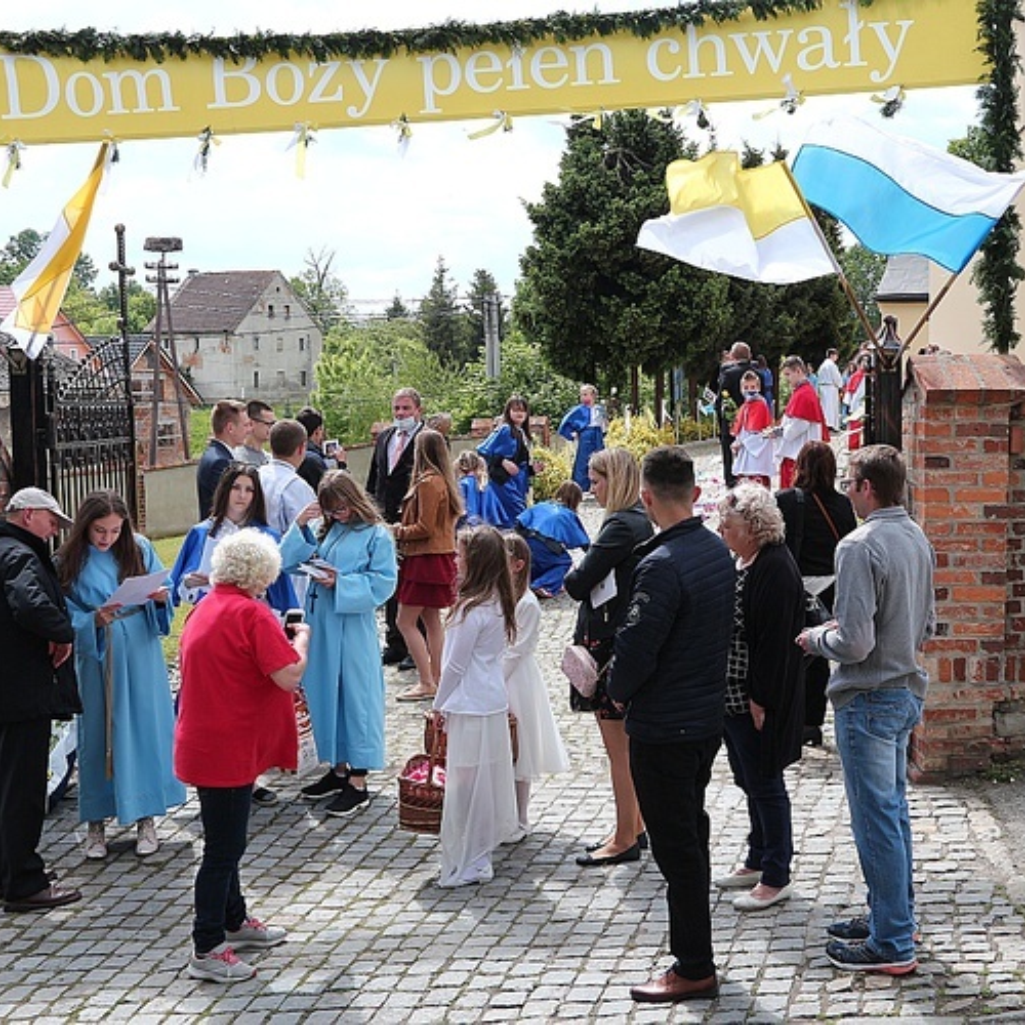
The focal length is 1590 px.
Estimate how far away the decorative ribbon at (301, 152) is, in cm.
893.8
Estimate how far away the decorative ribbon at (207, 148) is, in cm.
891.4
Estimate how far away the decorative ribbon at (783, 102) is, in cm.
869.5
